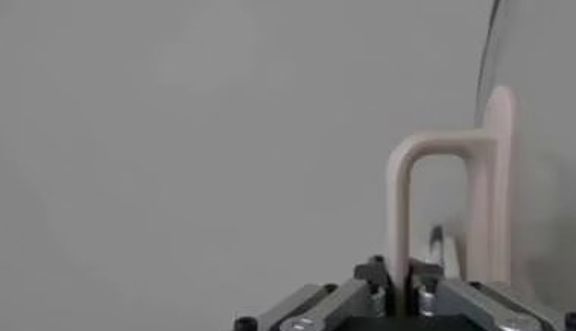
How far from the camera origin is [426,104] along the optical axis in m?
0.57

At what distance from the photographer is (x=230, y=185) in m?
0.68

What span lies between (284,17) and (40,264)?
0.53m

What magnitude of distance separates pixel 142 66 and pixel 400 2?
0.980ft

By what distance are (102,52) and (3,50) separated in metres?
0.11

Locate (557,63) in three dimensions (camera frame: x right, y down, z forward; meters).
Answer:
(0.300, -0.115, 0.515)

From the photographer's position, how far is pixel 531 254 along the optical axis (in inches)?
25.99

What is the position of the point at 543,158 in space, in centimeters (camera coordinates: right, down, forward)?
(31.9, -0.8, 58.3)

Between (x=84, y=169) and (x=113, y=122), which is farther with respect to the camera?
(x=84, y=169)

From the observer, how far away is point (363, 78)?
0.56 m

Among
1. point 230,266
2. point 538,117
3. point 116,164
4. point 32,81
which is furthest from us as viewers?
point 230,266

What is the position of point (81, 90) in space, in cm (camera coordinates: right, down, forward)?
(-23.7, -8.8, 62.4)

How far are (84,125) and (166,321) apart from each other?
0.35m

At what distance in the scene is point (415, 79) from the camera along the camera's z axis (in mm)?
553

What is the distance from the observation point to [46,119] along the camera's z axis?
0.66 m

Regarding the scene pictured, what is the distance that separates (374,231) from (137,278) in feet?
1.19

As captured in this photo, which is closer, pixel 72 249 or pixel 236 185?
pixel 236 185

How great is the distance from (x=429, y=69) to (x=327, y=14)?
128 mm

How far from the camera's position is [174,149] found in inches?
25.74

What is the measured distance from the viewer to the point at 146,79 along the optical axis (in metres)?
0.60

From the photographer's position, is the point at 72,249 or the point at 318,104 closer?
the point at 318,104

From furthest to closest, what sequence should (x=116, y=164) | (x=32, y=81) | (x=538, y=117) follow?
1. (x=116, y=164)
2. (x=32, y=81)
3. (x=538, y=117)

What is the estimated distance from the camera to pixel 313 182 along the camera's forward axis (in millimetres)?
654
